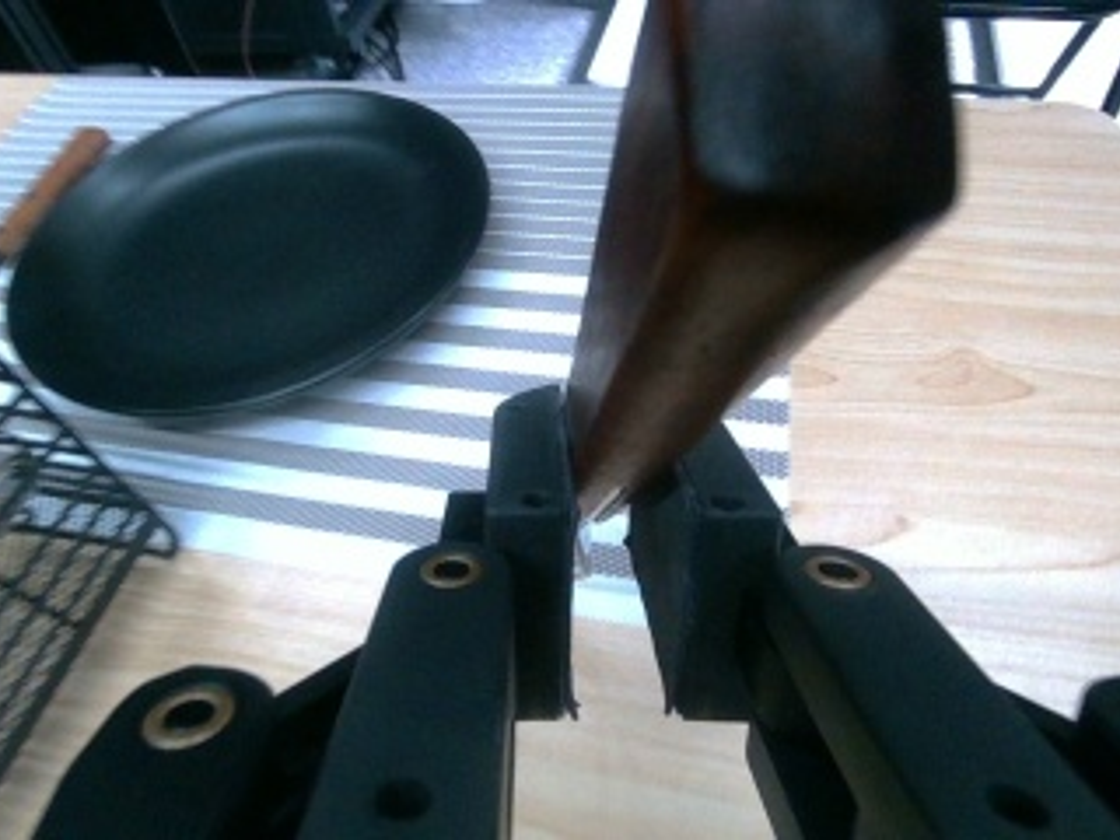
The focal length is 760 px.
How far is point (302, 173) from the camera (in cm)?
37.7
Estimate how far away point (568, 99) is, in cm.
41.2
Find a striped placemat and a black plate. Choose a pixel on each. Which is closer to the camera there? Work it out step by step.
Striped placemat: at (316, 477), depth: about 28.1 cm
Black plate: at (253, 250), depth: about 34.8 cm
Compare the depths: 28.1 < 34.8
Closer: striped placemat
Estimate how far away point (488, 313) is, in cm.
32.1
